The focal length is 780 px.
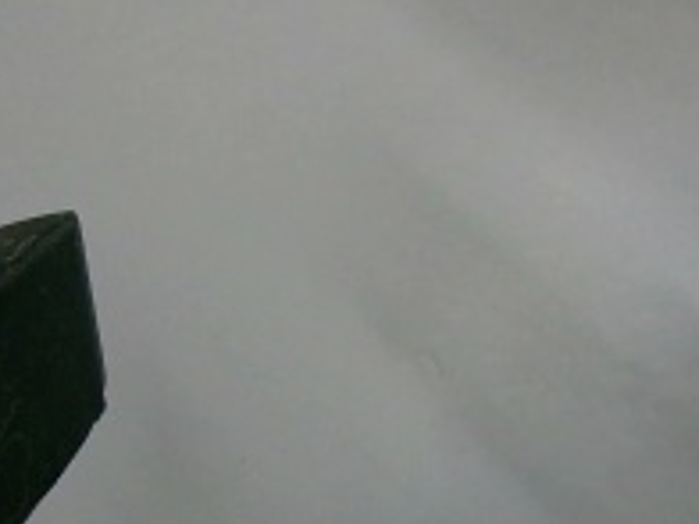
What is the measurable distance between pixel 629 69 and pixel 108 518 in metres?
0.13

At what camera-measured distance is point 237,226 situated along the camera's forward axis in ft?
0.54

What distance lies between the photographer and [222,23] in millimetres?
187

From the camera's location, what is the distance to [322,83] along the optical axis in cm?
17.1

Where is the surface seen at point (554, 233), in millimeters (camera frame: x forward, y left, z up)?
(139, -38, 5)

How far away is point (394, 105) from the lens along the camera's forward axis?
162 millimetres

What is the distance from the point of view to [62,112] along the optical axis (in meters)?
0.19

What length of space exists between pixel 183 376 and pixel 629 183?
93 millimetres

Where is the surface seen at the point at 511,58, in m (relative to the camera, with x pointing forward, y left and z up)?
(0.157, -0.034, 0.042)

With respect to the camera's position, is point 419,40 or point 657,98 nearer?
point 657,98

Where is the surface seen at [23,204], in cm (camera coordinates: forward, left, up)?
(18.7, 7.5, 1.3)

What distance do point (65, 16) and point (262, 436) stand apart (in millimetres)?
127

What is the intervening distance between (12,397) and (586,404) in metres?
0.09

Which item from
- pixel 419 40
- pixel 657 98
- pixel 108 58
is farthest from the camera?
pixel 108 58

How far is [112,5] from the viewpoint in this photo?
0.663ft

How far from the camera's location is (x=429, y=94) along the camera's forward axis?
0.526 feet

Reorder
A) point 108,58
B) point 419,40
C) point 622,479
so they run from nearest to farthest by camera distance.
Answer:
point 622,479, point 419,40, point 108,58

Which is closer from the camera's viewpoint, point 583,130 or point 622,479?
point 622,479

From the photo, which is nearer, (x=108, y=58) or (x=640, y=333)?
(x=640, y=333)

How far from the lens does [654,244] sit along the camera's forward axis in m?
0.13

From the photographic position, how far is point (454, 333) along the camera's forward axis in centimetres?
13.9

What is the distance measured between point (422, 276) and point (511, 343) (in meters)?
0.02

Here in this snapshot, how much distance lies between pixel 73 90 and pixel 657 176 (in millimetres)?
139
